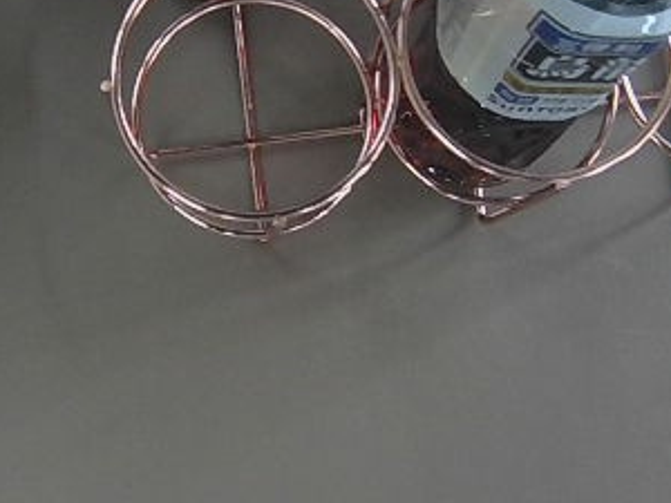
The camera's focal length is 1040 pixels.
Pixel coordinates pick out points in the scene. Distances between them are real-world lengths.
Straight-line distance, the spot at (36, 153) to the spot at (593, 226): 22.9 cm.
Of the spot at (410, 12) and the spot at (327, 365), the lower depth value goes to the spot at (410, 12).
The camera sees the spot at (159, 211) at a depth of 41.9 cm.
The depth at the spot at (388, 486) is 41.7 cm.
